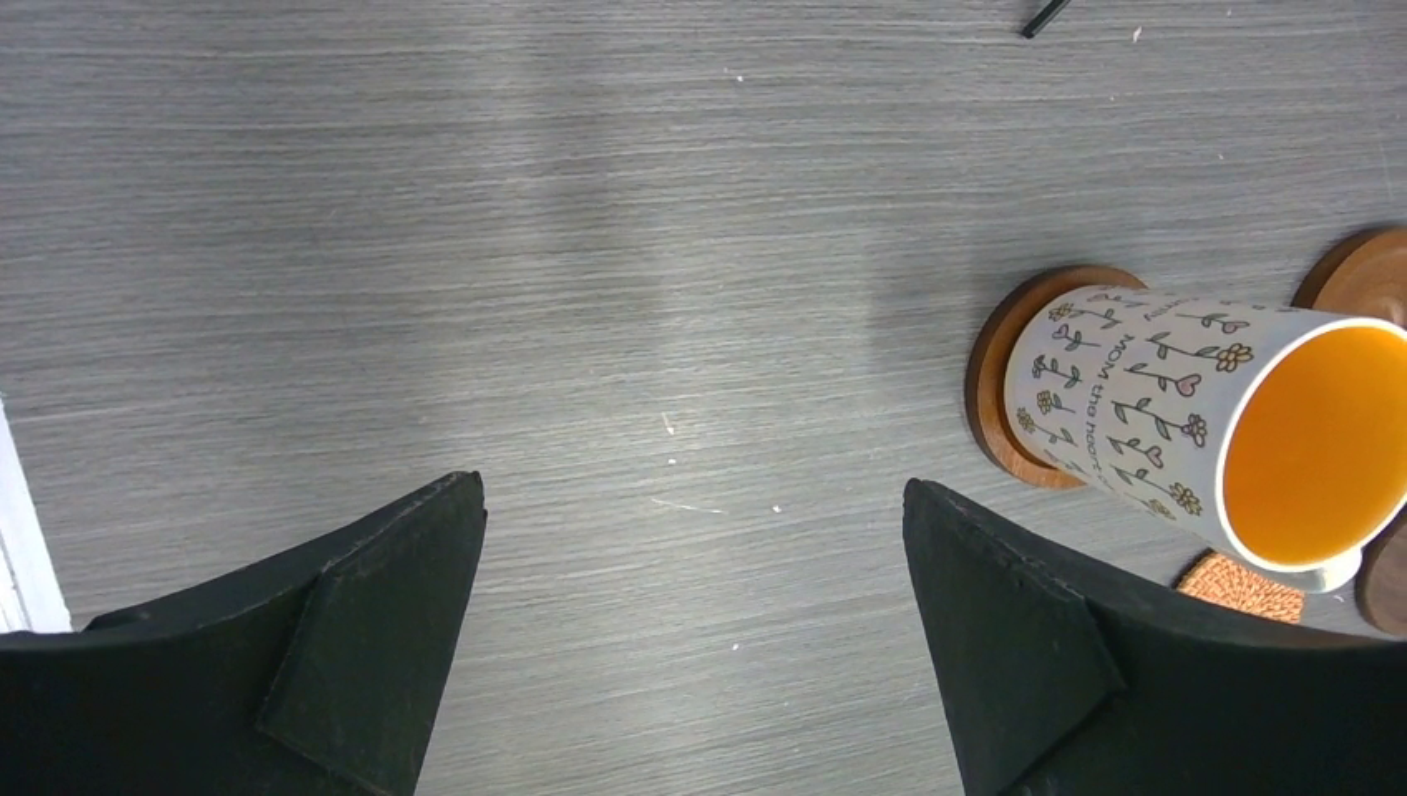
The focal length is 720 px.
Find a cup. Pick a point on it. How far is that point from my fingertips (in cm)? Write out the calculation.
Where the fingertips would meet: at (691, 488), depth ≈ 14.9 cm
Cup: at (1218, 407), depth ≈ 22.4 cm
Ahead = object depth - fingertip depth = 22.4 - 14.9 = 7.5 cm
Right of the fingertips ≈ 16.5 cm
Down from the fingertips ≈ -1.6 cm
Distance = sqrt(ahead^2 + right^2 + down^2) = sqrt(7.5^2 + 16.5^2 + (-1.6)^2) = 18.2 cm
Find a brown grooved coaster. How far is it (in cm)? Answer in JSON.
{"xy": [1047, 286], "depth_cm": 32.6}
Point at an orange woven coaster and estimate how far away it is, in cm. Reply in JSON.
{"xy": [1218, 581], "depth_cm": 40.0}
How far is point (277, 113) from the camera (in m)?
0.254
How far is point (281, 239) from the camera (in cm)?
26.5
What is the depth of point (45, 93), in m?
0.239
